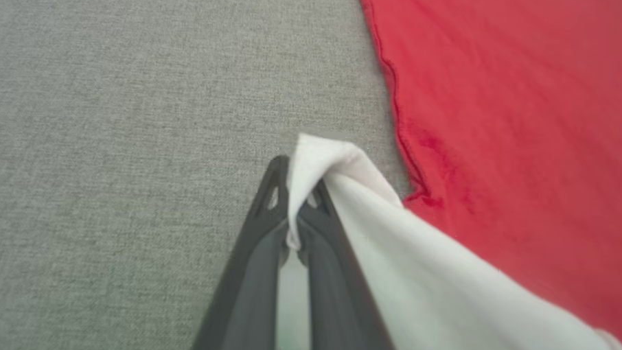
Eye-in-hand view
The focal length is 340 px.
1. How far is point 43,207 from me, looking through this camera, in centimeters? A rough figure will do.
Maybe 12 cm.
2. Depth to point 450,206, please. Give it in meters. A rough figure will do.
0.14 m, roughly.
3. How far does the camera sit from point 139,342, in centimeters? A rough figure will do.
The camera is 11 cm from point 139,342.
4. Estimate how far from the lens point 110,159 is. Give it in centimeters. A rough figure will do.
It's about 13 cm away.
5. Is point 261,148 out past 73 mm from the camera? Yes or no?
Yes.
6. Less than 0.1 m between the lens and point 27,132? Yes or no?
No.
